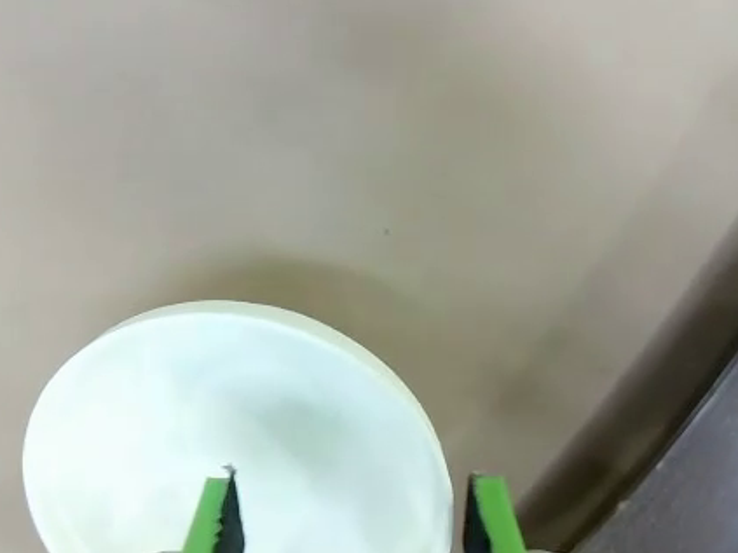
How far is it from the surface at (451, 154) over to the bowl at (234, 426)? -> 0.097 m
In three-dimensional space, how far apart are the surface at (735, 119) and the surface at (389, 88)? -> 0.107 m
depth of the bowl at (234, 426) -> 0.168 m
Where along the depth axis is the surface at (320, 534), counting from the camera? -> 0.172 m
Give me the range from the camera to the surface at (400, 318). -> 0.189 m
How far away does the surface at (262, 292) sit from the point where this was shot? -> 0.189 m
Is the separation between the surface at (389, 88) and the camera under 0.42 m? (Y/N) -> Y
